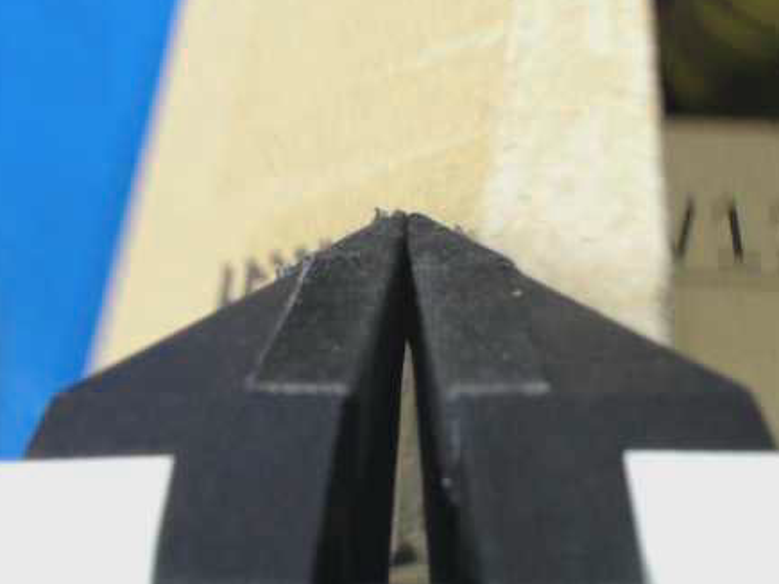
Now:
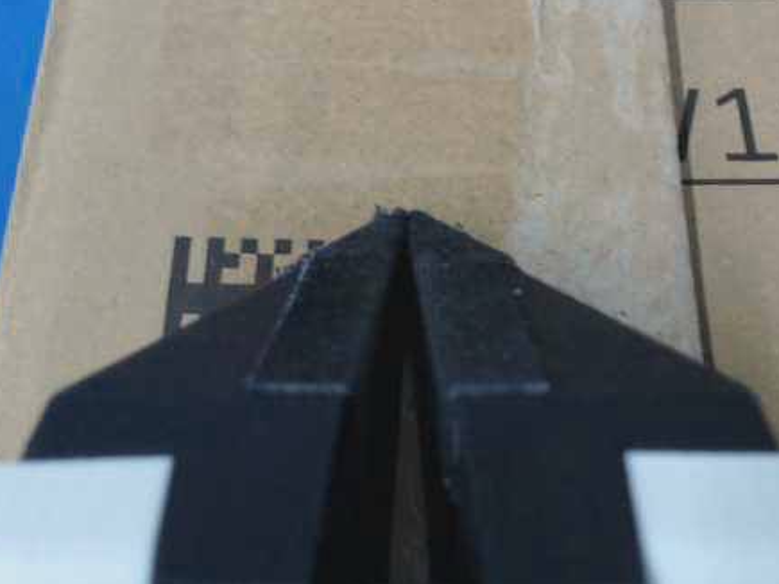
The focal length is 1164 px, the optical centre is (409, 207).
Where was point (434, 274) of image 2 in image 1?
on the gripper
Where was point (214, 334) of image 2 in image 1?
on the gripper
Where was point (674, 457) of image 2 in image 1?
on the gripper
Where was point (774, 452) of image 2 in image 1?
on the gripper
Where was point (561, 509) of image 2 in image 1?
on the gripper
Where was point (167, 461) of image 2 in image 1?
on the gripper
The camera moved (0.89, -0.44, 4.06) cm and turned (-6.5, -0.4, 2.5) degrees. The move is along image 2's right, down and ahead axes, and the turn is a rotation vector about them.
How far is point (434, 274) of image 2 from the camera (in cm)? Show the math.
Match in image 1: it moves with the camera, so can't triangulate
Depth by eye: about 13.0 cm
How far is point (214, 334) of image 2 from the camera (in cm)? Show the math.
Match in image 1: it moves with the camera, so can't triangulate
Depth by eye: about 11.1 cm
